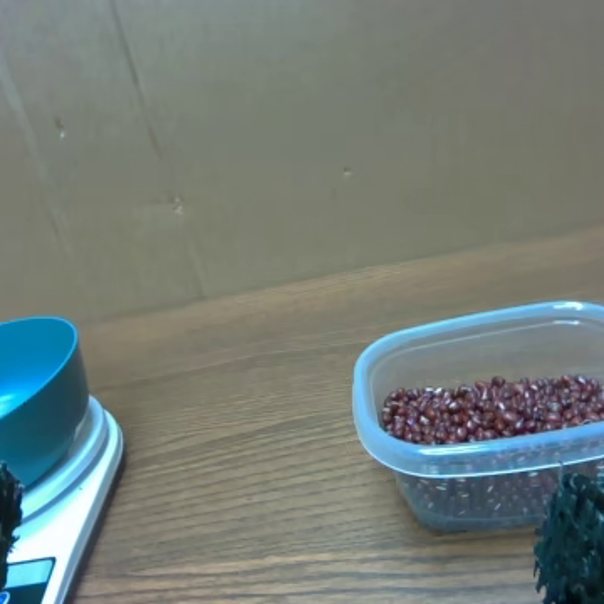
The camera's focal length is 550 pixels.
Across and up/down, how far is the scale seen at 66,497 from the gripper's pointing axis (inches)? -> Left: 5.7 inches / down: 7.6 inches.
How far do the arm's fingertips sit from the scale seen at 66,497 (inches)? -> 12.2 inches.
